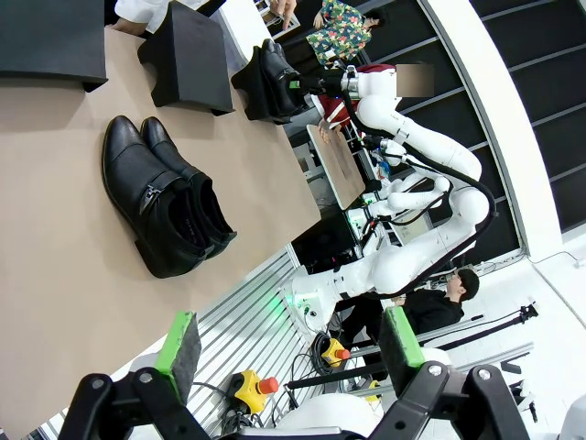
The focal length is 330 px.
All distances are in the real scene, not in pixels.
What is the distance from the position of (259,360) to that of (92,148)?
2.198ft

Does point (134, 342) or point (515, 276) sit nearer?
point (134, 342)

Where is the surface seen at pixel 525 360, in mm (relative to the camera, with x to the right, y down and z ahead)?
(2238, 1304, 2454)

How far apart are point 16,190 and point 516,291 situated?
182.33 inches

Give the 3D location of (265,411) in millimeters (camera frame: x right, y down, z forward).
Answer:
(-72, 484, 771)

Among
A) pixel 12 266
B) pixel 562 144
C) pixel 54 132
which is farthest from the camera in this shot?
pixel 562 144

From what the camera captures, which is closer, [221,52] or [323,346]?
[221,52]

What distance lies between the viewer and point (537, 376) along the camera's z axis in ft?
7.173

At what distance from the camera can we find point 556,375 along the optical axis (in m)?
2.051

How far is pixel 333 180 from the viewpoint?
2158 millimetres

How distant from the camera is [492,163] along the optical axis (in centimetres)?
402.9

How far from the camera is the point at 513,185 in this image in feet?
12.521

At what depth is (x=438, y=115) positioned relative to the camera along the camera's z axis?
13.623ft

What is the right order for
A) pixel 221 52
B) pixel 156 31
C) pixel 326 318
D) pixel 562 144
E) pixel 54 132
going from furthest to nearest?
pixel 562 144 → pixel 326 318 → pixel 221 52 → pixel 156 31 → pixel 54 132

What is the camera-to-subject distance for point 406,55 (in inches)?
159.92

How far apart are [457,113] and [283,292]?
416.7 cm

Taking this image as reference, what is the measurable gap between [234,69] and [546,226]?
4660 mm

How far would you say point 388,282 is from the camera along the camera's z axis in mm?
970

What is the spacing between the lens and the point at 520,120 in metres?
3.567

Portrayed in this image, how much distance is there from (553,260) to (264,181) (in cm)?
463.6

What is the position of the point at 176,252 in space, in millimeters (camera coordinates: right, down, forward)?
(-162, 38, 443)

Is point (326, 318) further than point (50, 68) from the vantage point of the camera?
Yes

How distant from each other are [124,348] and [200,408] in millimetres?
315
